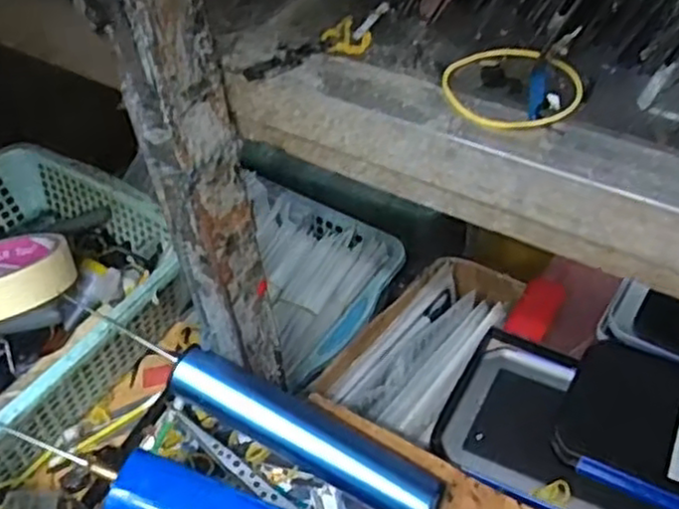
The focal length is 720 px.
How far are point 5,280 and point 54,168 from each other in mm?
112

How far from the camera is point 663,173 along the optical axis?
0.231 meters

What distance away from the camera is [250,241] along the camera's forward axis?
0.360m

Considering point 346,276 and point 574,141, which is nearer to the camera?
point 574,141

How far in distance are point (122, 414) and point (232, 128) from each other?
22.6cm

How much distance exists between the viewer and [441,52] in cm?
28.9

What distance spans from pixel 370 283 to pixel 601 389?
0.244m

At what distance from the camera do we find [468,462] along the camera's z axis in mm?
424

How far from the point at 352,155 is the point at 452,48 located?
2.35 inches

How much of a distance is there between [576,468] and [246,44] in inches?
11.31

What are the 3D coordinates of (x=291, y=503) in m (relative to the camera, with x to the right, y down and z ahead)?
(-0.026, 0.137, 0.401)

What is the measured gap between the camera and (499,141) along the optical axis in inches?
9.75

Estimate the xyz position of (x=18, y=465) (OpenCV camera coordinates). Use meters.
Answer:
(-0.182, 0.120, 0.417)

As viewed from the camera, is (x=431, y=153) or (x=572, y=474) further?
(x=572, y=474)

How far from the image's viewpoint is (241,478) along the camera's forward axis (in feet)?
1.323

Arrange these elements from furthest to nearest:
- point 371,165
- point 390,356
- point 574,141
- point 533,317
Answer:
point 390,356
point 533,317
point 371,165
point 574,141

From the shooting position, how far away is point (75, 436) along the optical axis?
44.0cm

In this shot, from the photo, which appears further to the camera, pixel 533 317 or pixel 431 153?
pixel 533 317

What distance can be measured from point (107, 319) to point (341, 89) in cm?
21.3

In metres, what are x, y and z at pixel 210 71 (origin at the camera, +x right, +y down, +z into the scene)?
(-0.052, -0.074, 0.292)

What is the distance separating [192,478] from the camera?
357mm

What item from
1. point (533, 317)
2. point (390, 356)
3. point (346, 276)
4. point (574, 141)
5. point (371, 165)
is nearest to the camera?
point (574, 141)

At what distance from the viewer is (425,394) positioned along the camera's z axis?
541 mm
